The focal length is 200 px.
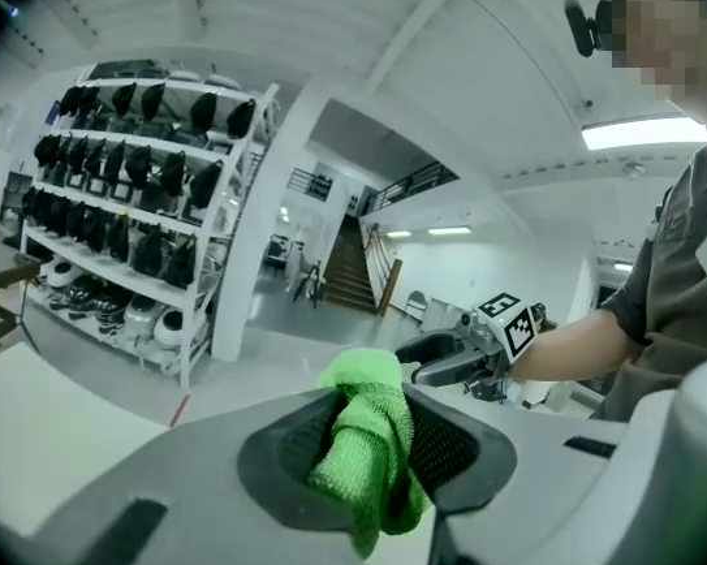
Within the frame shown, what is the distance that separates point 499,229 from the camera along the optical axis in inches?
125.56

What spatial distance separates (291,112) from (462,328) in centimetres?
195.0

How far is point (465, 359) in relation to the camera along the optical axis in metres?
0.206

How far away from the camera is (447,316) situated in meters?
3.585

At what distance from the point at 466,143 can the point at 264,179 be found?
2.216 metres

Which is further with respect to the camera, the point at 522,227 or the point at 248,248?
the point at 522,227

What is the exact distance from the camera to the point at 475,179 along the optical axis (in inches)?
80.86

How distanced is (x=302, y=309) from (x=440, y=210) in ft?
10.446

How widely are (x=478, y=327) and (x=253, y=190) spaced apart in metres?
1.671

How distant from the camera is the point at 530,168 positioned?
161.7cm

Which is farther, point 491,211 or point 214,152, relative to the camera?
point 491,211

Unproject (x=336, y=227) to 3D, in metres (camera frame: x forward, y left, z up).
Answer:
(3.581, 0.318, 1.024)

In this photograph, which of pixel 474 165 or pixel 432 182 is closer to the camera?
pixel 474 165

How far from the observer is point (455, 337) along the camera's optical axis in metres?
0.262

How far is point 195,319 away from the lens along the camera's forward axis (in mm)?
1223

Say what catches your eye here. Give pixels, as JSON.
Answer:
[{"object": "cloth", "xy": [365, 456]}]

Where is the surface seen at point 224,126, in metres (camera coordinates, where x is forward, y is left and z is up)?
(1.045, 0.914, 1.077)

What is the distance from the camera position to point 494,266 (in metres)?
3.134
